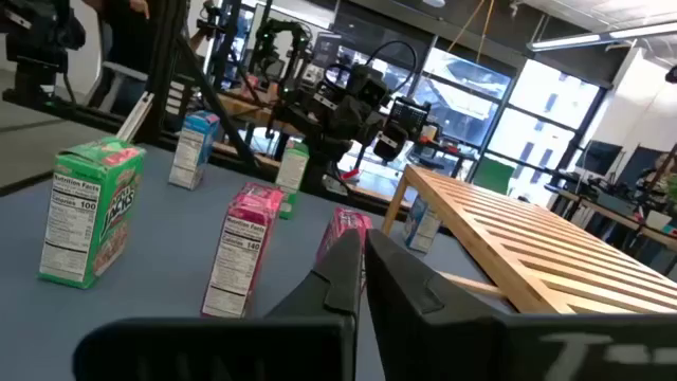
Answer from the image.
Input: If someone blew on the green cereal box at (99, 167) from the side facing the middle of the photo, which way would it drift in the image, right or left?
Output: left
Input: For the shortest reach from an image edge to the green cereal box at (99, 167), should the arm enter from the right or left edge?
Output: left
